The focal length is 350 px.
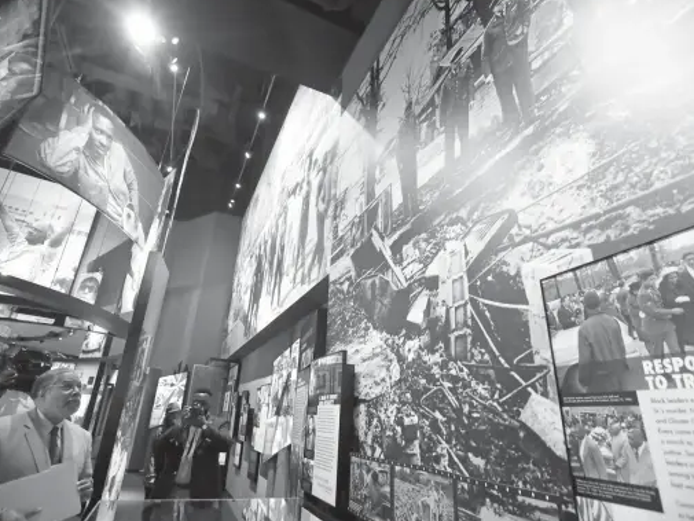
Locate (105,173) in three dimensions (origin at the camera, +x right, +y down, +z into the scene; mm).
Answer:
(-2549, -907, 3611)

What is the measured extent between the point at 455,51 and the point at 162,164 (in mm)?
4769

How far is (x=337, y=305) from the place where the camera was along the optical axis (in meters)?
2.83

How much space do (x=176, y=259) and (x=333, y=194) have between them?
8.25 m

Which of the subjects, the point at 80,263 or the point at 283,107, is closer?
the point at 80,263

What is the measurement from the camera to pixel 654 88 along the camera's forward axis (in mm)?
1037

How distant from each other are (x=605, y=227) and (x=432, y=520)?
1.33 metres

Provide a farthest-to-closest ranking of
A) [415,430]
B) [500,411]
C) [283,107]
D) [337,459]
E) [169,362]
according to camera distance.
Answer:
[169,362], [283,107], [337,459], [415,430], [500,411]

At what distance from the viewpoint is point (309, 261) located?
12.1 feet

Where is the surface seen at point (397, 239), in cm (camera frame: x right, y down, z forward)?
(31, -13, 219)

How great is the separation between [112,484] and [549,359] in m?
4.00

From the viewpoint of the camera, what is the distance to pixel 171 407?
7.15 m

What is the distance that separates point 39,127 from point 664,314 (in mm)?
4091

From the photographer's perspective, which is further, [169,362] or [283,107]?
[169,362]

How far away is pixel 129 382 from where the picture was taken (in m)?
3.19

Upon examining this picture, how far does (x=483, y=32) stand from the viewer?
5.86 ft

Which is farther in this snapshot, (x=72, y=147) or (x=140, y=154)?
(x=140, y=154)

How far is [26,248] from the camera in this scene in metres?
3.00

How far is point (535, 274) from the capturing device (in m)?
1.26

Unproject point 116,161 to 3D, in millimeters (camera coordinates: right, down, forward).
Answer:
(-2538, -1082, 3772)

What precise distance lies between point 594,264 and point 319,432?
204 centimetres

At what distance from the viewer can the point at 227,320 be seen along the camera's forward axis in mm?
9263

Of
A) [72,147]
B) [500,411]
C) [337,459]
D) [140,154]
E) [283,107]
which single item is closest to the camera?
[500,411]
